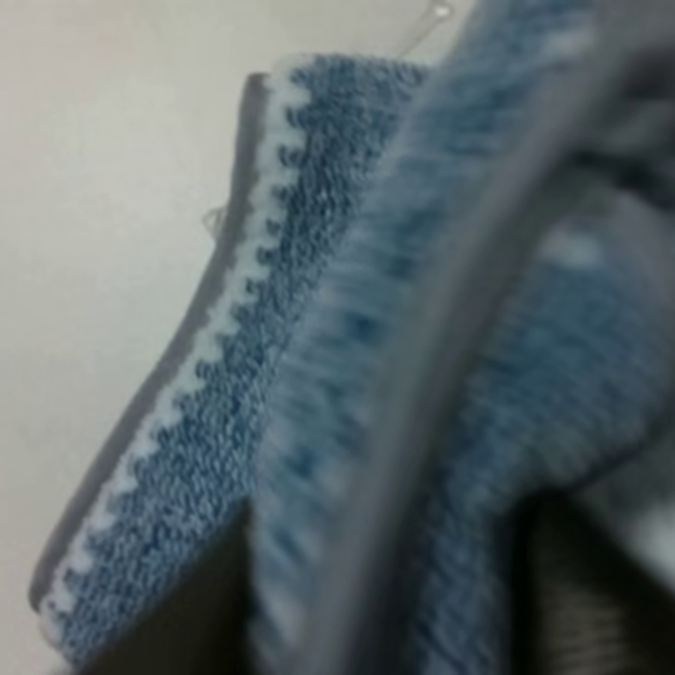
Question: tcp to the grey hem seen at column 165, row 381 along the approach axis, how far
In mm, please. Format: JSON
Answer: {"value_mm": 69}

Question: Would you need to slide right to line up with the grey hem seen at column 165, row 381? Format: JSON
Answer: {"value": false}

